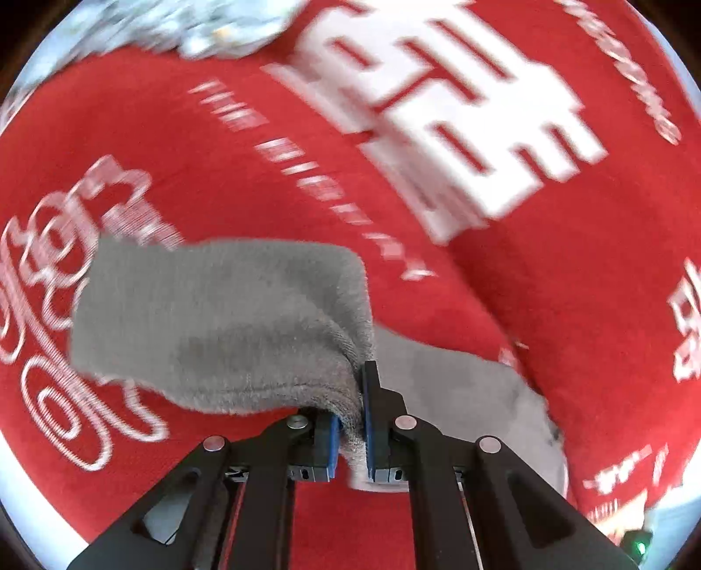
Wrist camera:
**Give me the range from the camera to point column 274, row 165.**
Close to 202 mm.

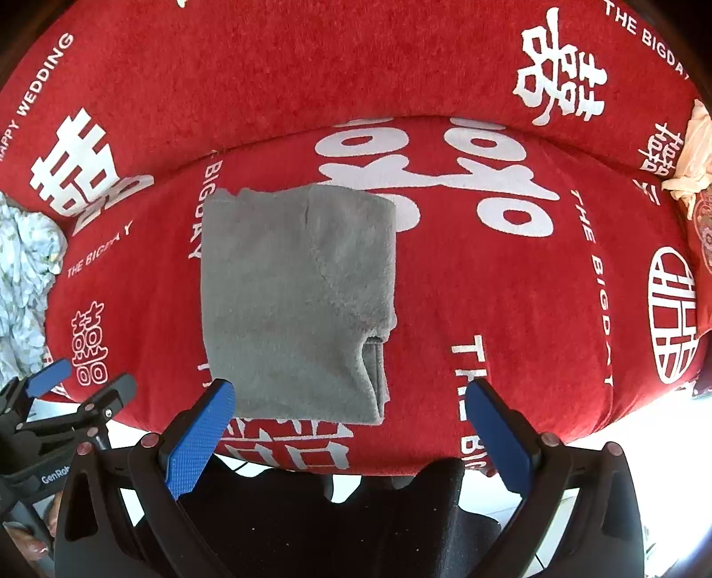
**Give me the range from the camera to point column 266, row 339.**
Close to 278 mm.

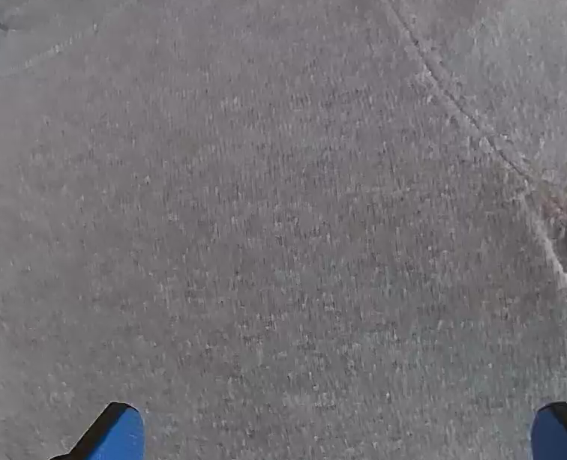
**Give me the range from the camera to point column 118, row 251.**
Close to 178 mm.

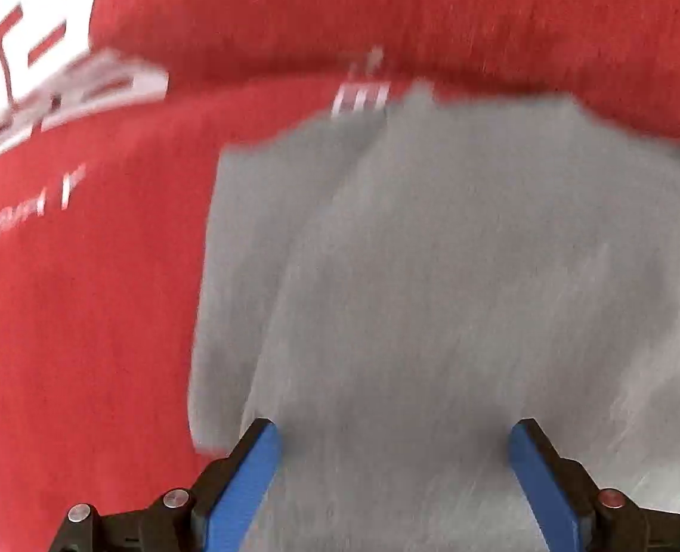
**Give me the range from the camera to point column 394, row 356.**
Close to 145 mm.

